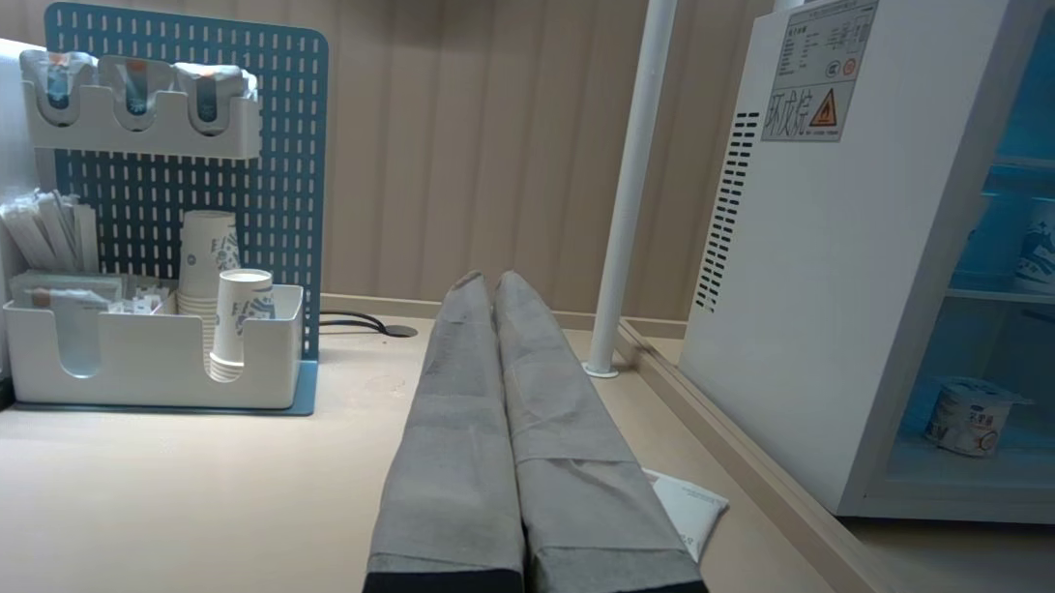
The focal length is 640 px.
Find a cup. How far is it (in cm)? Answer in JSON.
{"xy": [245, 293], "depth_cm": 64.3}
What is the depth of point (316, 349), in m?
0.810
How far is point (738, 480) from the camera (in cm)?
61.9
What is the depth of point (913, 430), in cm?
63.8
